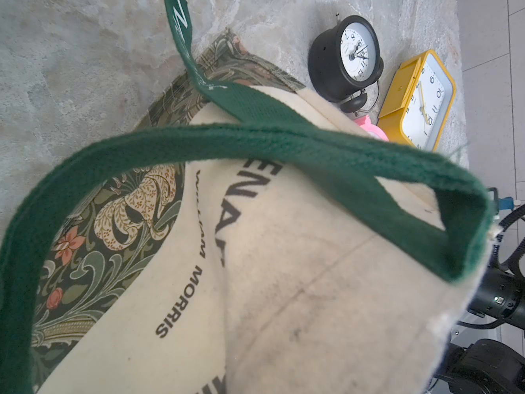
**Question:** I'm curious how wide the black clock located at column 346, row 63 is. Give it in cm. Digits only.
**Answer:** 10.5

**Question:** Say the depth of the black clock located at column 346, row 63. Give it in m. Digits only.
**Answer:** 0.362

